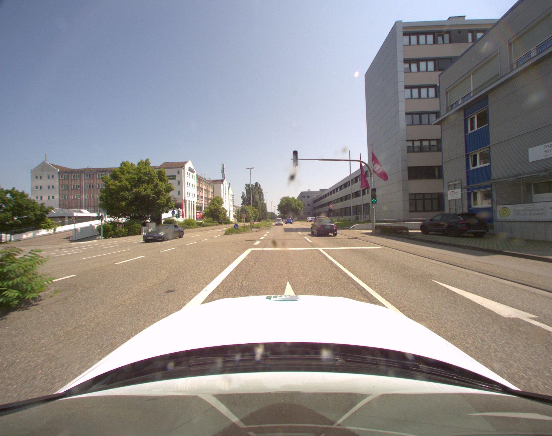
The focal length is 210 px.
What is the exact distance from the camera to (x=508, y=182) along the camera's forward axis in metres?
13.4

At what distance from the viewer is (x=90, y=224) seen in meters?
36.2

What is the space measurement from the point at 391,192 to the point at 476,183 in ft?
42.1

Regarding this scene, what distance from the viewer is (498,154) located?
13.9m

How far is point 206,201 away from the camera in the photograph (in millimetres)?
75665

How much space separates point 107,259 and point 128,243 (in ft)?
35.3

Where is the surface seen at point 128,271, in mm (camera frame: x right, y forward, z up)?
(-4677, 6378, -1661)

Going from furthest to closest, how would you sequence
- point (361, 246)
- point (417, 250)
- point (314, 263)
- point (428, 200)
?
point (428, 200) → point (361, 246) → point (417, 250) → point (314, 263)

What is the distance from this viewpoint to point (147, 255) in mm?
9847

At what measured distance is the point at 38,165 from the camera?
58.9m

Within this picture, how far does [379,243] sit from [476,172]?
11.3 metres

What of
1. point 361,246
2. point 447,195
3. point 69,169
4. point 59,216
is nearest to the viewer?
point 361,246

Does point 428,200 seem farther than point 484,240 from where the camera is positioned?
Yes

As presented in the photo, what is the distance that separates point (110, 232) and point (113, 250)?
609 inches

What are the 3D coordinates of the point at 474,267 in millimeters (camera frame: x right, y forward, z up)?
(5541, 5873, -1418)

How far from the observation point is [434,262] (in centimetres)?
674

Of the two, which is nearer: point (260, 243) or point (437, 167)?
point (260, 243)

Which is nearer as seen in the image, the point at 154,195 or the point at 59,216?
the point at 154,195

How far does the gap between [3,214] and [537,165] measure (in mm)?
49416

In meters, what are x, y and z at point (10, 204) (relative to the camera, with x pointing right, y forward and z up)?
(-33.72, 25.90, 1.50)

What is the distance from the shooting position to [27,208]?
26.1 metres

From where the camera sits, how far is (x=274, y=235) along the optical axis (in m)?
19.2

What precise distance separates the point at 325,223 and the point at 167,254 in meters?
10.9
